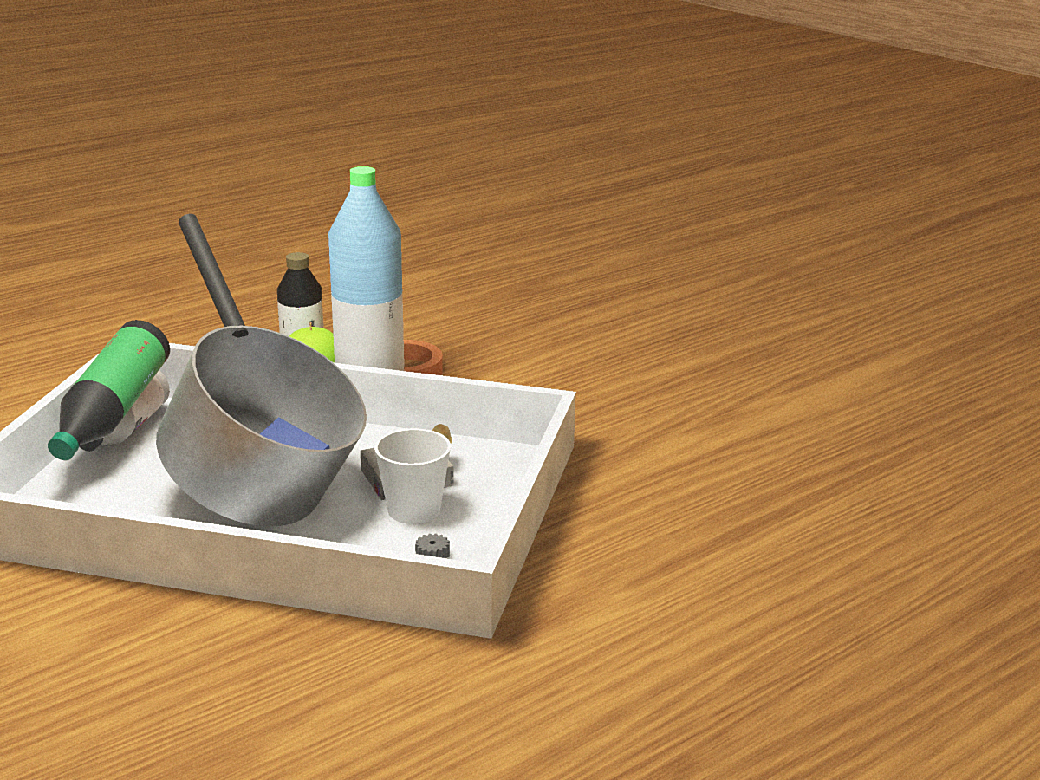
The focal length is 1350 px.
If I'm looking through this camera, how far away is the pot at <255, 398> in cm? -> 157 cm
How far is it from the cup at <412, 482> over to the bottle at <109, 386> in cm? -> 37 cm
Tell me the distance from the viewpoint to the spot at pixel <805, 451>. (in cm) -> 165 cm
If I'm looking through this camera, how far away is the cup at <412, 482> in cm? -> 144 cm
